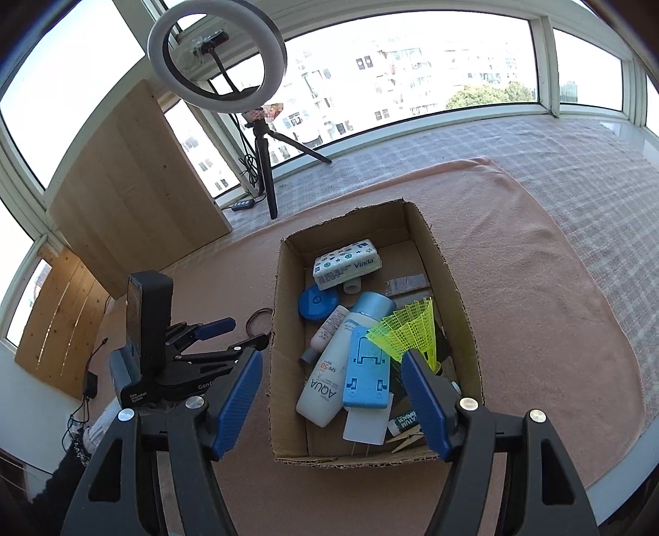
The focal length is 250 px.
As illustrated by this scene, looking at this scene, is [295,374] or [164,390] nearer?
[164,390]

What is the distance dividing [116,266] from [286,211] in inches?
21.28

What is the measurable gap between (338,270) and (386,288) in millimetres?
60

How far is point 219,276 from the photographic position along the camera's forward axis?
43.2 cm

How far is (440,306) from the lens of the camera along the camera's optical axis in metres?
0.240

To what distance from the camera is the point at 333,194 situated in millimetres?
447

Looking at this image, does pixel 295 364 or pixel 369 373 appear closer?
pixel 369 373

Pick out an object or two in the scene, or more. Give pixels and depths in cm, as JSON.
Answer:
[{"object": "cardboard box", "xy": [457, 313], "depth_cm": 19.3}, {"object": "sunscreen bottle", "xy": [329, 371], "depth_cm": 22.4}]

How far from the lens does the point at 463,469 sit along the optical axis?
0.046 meters

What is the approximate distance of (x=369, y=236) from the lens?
0.313 meters

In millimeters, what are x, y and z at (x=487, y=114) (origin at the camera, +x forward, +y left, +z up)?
(439, -394, 432)

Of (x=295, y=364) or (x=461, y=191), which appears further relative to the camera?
(x=461, y=191)

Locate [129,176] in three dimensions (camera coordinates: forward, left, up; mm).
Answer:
(386, 439, 239)

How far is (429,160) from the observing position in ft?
1.358

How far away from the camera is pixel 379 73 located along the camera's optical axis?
1.355 feet

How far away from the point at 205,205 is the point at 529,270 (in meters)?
0.562

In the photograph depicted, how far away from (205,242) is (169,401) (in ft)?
1.393

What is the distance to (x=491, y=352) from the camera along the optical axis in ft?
0.677
